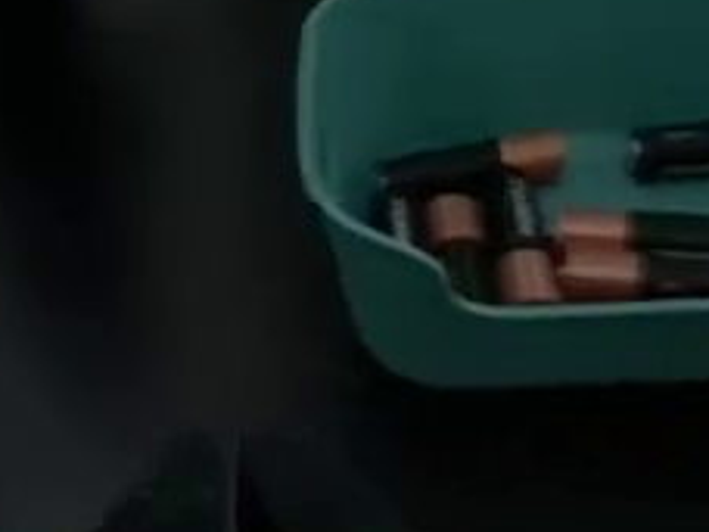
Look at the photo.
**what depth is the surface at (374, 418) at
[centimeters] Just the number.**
24.9

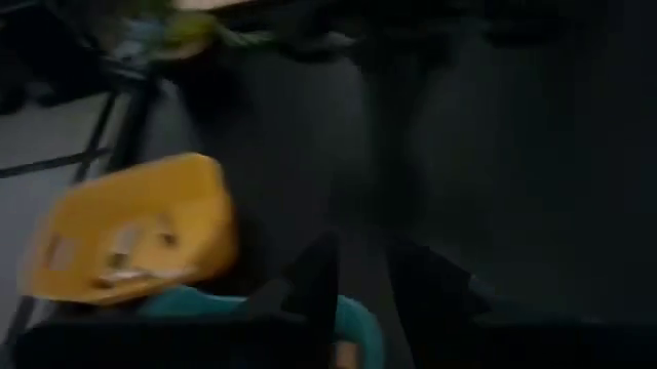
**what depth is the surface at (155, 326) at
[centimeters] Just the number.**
3.4

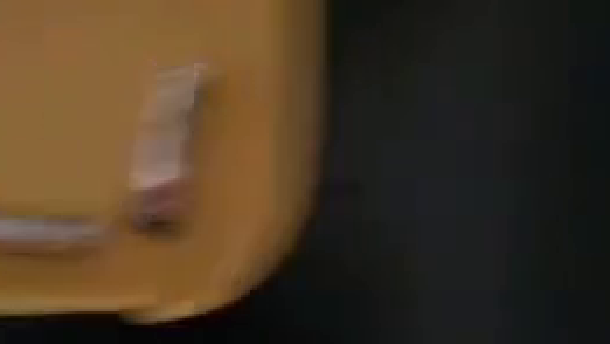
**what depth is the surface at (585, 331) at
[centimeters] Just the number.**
20.9

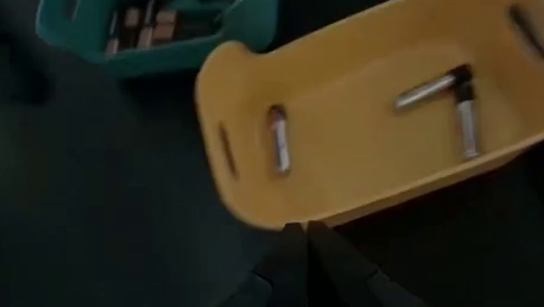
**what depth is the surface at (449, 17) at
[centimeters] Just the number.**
21.9

